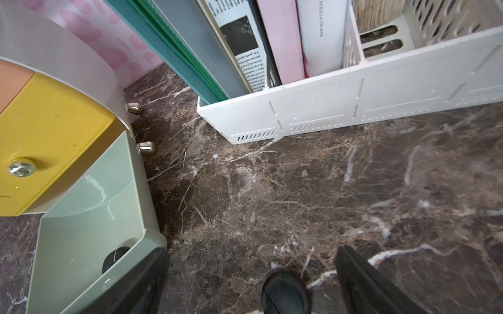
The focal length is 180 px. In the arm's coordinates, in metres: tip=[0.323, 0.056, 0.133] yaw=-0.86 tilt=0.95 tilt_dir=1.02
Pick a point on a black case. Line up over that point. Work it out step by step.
Black case: at (286, 292)
Going straight down, the gripper lands at: (293, 250)
Error right in the picture ≈ -0.007 m
Error up in the picture ≈ -0.035 m
Picture right, in the arm's axes = (cos(yaw), sin(yaw)) = (cos(-0.86), sin(-0.86)) = (0.652, -0.758)
Picture up, in the arm's axes = (-sin(yaw), cos(yaw)) = (0.758, 0.652)
Move = error right × picture right + error up × picture up = -0.007 × (0.652, -0.758) + (-0.035) × (0.758, 0.652) = (-0.031, -0.018) m
Target = tip + move = (0.323, 0.056) + (-0.031, -0.018) = (0.292, 0.038) m
Length of the move = √((-0.031)² + (-0.018)²) = 0.036 m
Lined up to begin with (within 0.02 m)? 0.036 ≥ 0.02, so no
